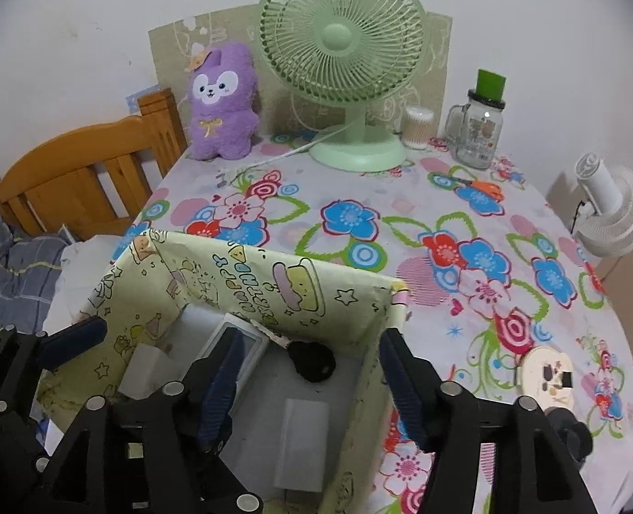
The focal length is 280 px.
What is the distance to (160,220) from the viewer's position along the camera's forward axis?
1.152 ft

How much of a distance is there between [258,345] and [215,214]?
219mm

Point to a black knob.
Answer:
(578,439)

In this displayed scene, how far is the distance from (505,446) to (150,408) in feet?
0.339

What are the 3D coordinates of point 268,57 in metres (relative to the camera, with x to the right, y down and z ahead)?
(-0.061, -0.265, 0.297)

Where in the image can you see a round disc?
(546,376)

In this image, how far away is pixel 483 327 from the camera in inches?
8.98

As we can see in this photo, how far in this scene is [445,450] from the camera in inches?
1.93

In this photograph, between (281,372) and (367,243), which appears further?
(367,243)

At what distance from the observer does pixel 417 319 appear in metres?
0.240

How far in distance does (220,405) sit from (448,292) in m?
0.243

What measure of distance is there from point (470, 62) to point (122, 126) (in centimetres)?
75.0

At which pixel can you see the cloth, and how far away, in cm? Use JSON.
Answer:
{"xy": [449, 206], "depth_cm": 35.8}

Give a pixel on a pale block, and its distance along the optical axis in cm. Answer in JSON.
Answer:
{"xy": [302, 446], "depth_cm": 12.8}

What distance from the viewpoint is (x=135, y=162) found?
1.761 ft

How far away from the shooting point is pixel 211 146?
1.457ft

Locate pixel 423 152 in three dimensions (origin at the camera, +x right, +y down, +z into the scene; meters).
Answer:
(0.202, -0.197, 0.474)

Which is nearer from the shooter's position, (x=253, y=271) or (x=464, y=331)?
(x=253, y=271)

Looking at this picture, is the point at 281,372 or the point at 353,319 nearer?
the point at 353,319

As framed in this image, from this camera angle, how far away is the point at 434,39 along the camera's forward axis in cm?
38.1

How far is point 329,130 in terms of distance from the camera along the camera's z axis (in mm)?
481
